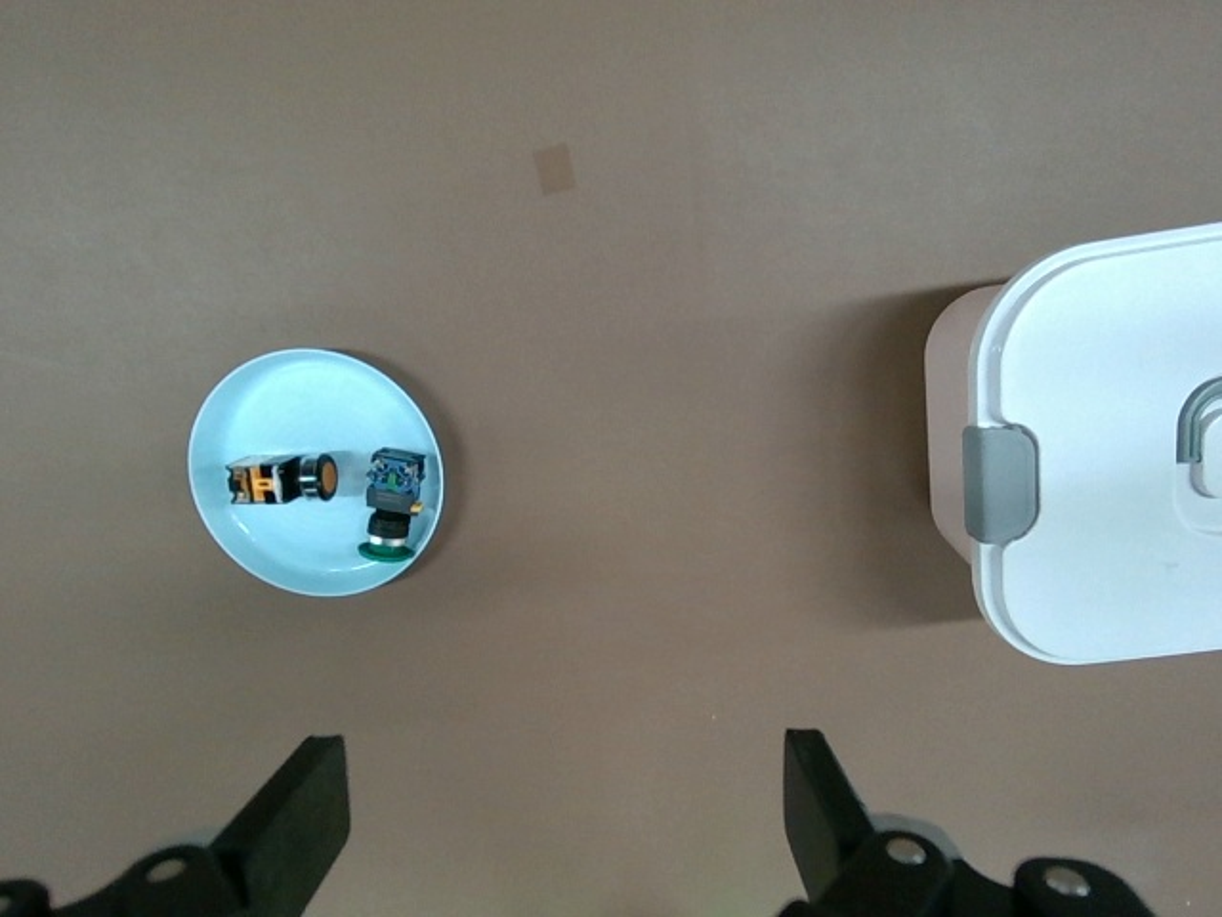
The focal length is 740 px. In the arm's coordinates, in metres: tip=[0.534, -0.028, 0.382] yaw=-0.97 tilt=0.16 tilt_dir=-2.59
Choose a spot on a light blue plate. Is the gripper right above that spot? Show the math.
Light blue plate: pixel (294, 402)
Going straight down, the gripper lands at: (606, 423)
Error right in the picture ≈ -0.227 m
Error up in the picture ≈ 0.020 m
Picture right, in the arm's axes = (cos(yaw), sin(yaw)) = (cos(-0.97), sin(-0.97)) = (0.565, -0.825)
Picture up, in the arm's axes = (-sin(yaw), cos(yaw)) = (0.825, 0.565)
Move = error right × picture right + error up × picture up = -0.227 × (0.565, -0.825) + 0.020 × (0.825, 0.565) = (-0.112, 0.199) m
Goal = tip + move = (0.534, -0.028) + (-0.112, 0.199) = (0.422, 0.171) m
Length of the move = √((-0.112)² + 0.199²) = 0.228 m
Lined up (within 0.02 m)? 0.228 ≥ 0.02, so no
